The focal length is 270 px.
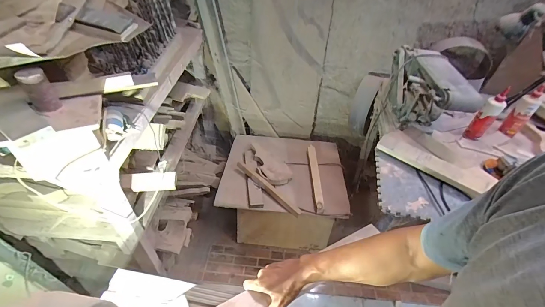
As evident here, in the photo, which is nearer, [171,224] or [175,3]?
[171,224]

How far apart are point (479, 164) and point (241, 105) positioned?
46.09 inches

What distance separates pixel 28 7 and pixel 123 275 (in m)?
0.635

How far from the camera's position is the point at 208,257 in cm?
140.7

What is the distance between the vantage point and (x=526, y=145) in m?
1.116

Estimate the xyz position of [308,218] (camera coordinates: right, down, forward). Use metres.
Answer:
(0.182, 0.334, 1.384)

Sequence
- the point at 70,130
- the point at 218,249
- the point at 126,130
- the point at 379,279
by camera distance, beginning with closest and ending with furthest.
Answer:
the point at 379,279 → the point at 70,130 → the point at 126,130 → the point at 218,249

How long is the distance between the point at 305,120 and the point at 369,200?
62.4 centimetres

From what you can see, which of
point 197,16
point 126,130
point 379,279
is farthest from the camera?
point 197,16

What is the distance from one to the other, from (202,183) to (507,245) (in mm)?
1277

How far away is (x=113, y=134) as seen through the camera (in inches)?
26.66

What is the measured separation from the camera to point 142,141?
92.6cm

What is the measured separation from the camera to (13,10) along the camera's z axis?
597 mm

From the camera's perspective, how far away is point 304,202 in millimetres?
1245

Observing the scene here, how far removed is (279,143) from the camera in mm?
1633

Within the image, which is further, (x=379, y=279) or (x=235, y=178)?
(x=235, y=178)

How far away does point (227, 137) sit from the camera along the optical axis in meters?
1.823

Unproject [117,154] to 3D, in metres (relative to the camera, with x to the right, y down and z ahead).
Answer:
(-0.419, 0.003, 0.742)

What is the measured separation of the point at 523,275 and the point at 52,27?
2.853 ft

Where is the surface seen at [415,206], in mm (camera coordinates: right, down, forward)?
(452, 169, 854)

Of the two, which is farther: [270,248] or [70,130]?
[270,248]

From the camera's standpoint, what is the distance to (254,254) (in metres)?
1.434

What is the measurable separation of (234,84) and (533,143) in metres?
1.405
